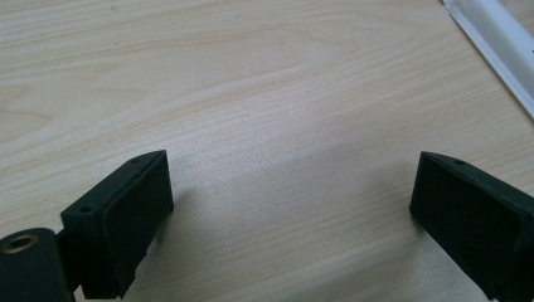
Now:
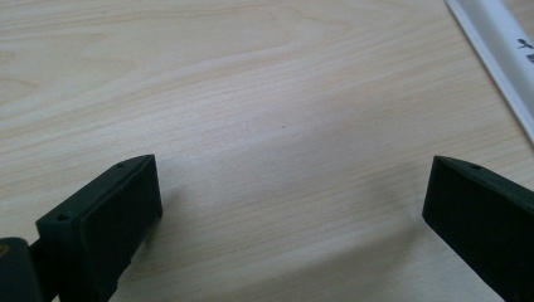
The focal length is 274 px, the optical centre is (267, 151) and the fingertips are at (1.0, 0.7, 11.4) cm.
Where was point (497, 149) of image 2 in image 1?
[524, 163]
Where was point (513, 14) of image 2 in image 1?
[523, 26]
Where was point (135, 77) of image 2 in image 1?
[147, 105]
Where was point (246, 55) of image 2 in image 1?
[256, 79]
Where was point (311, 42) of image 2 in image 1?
[321, 62]
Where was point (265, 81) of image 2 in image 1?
[277, 103]
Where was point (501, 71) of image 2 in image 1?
[518, 82]
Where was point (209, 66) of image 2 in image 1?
[221, 90]
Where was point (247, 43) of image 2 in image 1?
[257, 66]
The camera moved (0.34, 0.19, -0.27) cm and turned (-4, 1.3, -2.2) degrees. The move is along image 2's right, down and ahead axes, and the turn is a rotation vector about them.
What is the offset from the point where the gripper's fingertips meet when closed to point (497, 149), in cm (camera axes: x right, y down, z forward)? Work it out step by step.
In image 1: (524, 163)
Lens distortion: small
Corrected for the turn = (524, 163) rotated by (4, -1.3, 2.2) degrees = (512, 153)
Parallax in x = 512 - 497 = 15 px
Pixels from centre = 512 - 267 = 245 px
Depth = (focal length × move right - pixels from centre × move ahead) / parallax = (274 × 0.34 - 245 × (-0.27)) / 15 = (93.16 - (-66.15)) / 15 = 159.31 / 15 = 10.6 cm
Right of the camera = (x - centre x) × depth / focal length = (497 - 267) × 10.6 / 274 = 8.9 cm
Down from the camera = (y - centre y) × depth / focal length = (149 - 151) × 10.6 / 274 = -0.1 cm
From the fingertips = (right, down, depth) - fingertips = (8.9, -0.1, 10.6) - (1.0, 0.7, 11.4) = (7.9, -0.8, -0.8) cm
Between the fingers? no
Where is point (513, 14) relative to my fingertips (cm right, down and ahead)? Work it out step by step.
In image 1: (523, 26)
Lens distortion: small
Corrected for the turn = (523, 26) rotated by (4, -1.3, 2.2) degrees = (525, 15)
Parallax in x = 525 - 513 = 12 px
Pixels from centre = 525 - 267 = 258 px
Depth = (focal length × move right - pixels from centre × move ahead) / parallax = (274 × 0.34 - 258 × (-0.27)) / 12 = (93.16 - (-69.66)) / 12 = 162.82 / 12 = 13.6 cm
Right of the camera = (x - centre x) × depth / focal length = (513 - 267) × 13.6 / 274 = 12.2 cm
Down from the camera = (y - centre y) × depth / focal length = (14 - 151) × 13.6 / 274 = -6.8 cm
From the fingertips = (right, down, depth) - fingertips = (12.2, -6.8, 13.6) - (1.0, 0.7, 11.4) = (11.2, -7.5, 2.2) cm
Between the fingers? no
